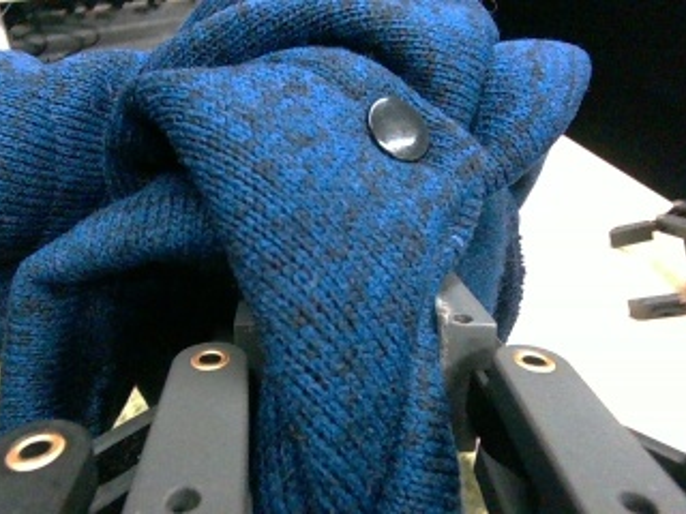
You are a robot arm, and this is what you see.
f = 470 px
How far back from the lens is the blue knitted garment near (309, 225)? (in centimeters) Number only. 7
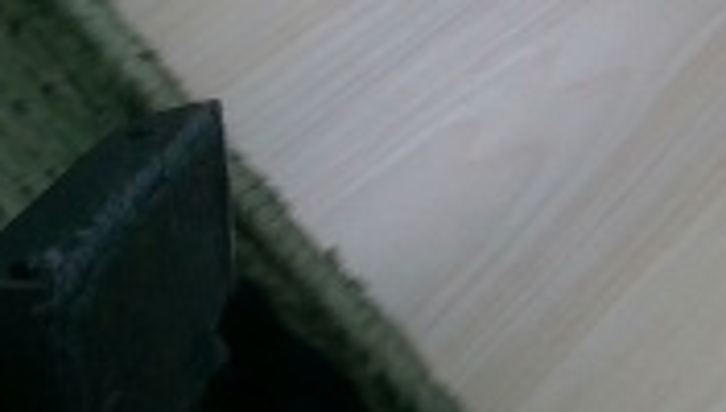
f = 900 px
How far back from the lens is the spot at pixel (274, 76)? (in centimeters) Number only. 29
